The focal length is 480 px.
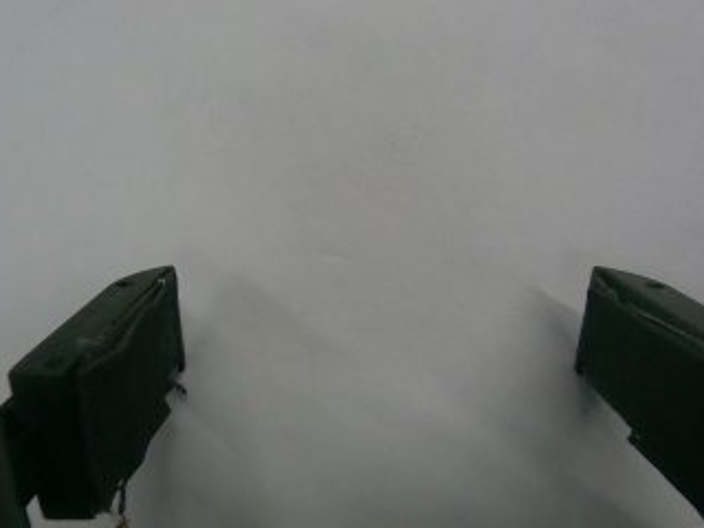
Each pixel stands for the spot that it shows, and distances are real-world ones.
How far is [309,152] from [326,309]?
0.135ft

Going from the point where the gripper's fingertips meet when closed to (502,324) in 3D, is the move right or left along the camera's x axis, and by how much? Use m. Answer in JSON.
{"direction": "right", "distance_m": 0.030}

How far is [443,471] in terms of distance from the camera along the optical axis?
0.337 ft

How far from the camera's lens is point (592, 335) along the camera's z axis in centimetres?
8.7

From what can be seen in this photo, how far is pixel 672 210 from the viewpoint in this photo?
4.82 inches

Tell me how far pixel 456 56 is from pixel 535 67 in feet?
0.072

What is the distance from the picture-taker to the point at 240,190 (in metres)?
0.120

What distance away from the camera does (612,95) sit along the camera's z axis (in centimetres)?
13.2

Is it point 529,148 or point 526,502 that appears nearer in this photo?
point 526,502

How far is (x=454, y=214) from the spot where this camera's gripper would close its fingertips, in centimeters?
2.8

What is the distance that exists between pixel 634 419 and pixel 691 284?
5.7 cm

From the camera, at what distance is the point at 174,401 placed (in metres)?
0.105

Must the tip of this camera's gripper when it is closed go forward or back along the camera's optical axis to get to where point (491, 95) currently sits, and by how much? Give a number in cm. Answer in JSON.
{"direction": "forward", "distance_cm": 1.8}

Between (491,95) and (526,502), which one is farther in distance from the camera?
(491,95)

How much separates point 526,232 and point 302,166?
0.058 meters

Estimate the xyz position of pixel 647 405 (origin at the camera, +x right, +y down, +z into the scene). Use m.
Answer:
(0.045, 0.022, 0.074)

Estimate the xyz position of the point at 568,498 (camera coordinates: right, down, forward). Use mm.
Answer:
(46, 50, 102)

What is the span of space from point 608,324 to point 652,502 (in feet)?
0.137

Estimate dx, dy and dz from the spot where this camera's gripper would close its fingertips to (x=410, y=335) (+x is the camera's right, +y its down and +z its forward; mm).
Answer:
(8, 10, -2)

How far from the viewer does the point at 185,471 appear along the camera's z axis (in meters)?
0.100

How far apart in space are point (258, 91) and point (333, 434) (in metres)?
0.090

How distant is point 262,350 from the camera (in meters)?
0.109

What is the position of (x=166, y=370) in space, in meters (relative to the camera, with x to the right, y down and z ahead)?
(-0.033, 0.019, 0.083)

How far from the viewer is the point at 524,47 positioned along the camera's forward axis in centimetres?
13.6
